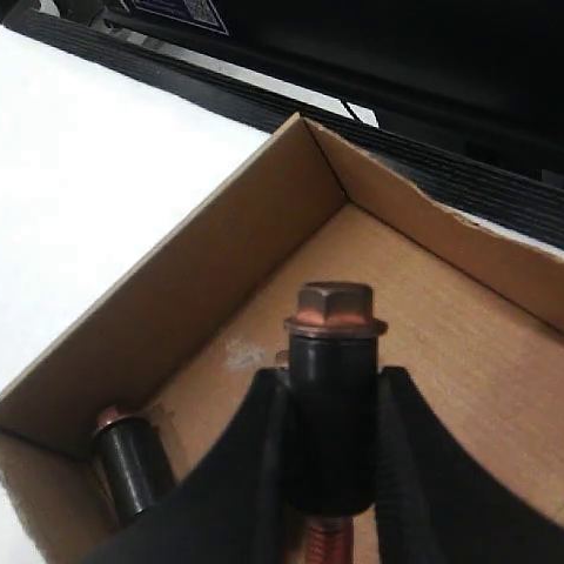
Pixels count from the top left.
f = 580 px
length of the sleeve	44 mm
width across the sleeve	16 mm
camera-to-sleeved bolt distance	108 mm
